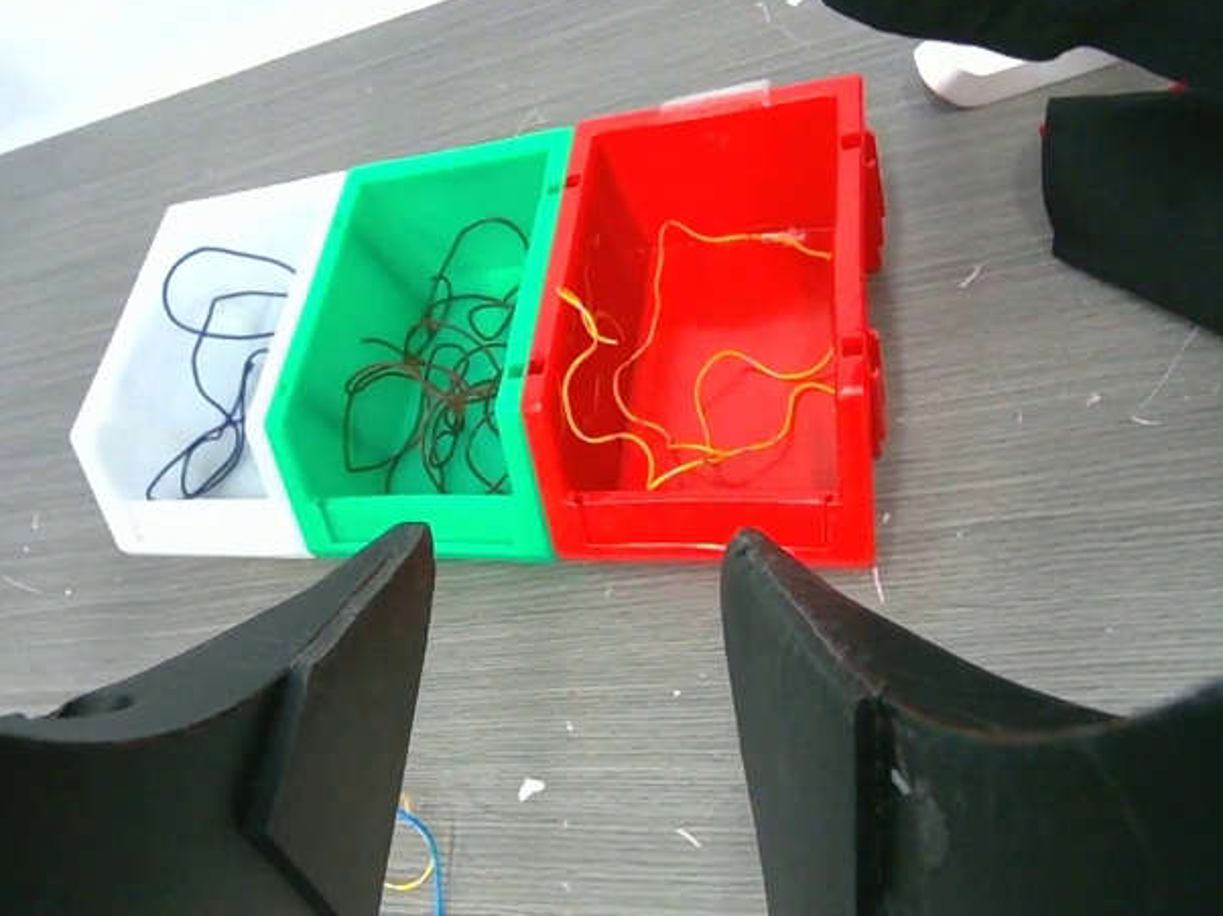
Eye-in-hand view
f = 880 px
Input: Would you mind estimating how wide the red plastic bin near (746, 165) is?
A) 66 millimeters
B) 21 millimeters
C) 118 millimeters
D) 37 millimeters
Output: C) 118 millimeters
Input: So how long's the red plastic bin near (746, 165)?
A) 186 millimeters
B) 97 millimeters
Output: A) 186 millimeters
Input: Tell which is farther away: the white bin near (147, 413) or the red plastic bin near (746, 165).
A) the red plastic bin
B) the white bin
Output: B) the white bin
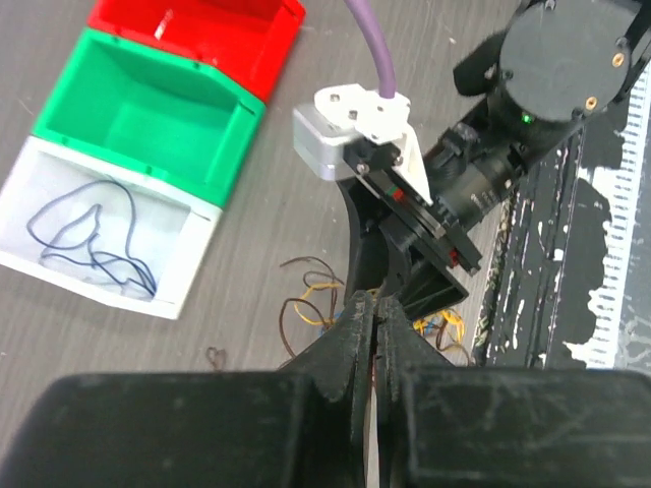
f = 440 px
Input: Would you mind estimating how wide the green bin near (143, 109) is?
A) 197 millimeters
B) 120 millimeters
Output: B) 120 millimeters
